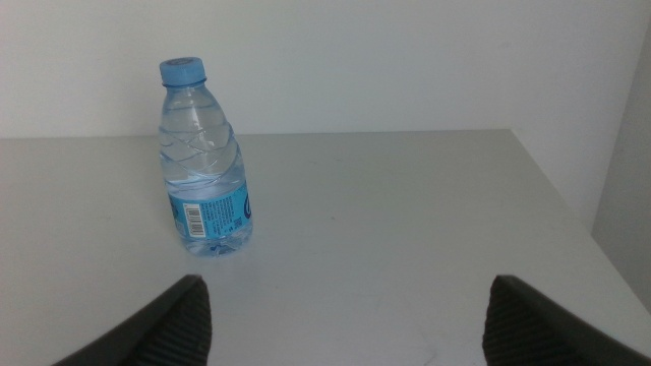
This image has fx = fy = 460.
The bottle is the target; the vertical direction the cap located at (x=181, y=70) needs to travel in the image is down.
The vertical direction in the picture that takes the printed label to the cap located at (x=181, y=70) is up.
